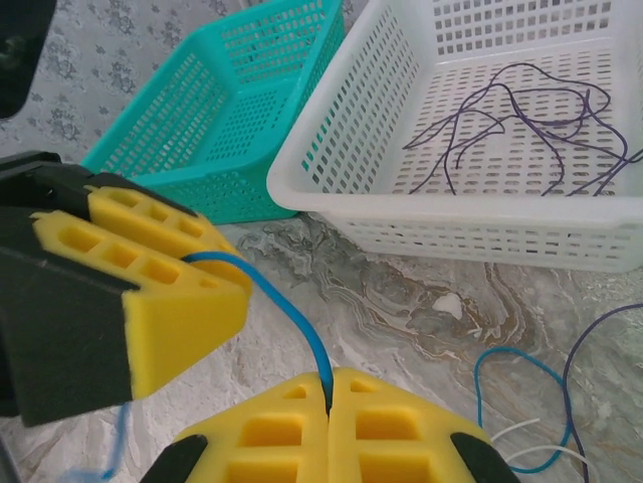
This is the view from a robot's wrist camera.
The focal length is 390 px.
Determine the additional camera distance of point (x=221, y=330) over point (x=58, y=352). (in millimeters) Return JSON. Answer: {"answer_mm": 20}
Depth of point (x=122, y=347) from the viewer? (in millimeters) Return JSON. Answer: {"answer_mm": 102}
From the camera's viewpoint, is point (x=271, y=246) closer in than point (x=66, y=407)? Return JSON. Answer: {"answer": false}
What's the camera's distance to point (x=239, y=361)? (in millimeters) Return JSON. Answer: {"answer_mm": 318}
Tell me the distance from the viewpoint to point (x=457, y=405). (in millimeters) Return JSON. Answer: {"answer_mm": 239}
